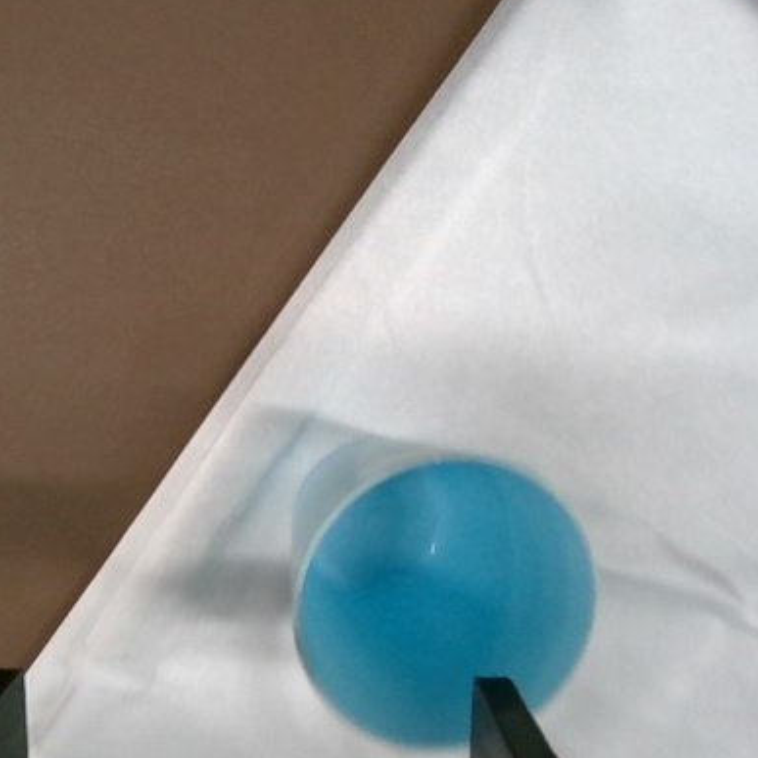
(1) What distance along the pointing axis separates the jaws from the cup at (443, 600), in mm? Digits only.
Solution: 91
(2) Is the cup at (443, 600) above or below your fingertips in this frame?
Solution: above
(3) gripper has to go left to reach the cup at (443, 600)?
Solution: nope
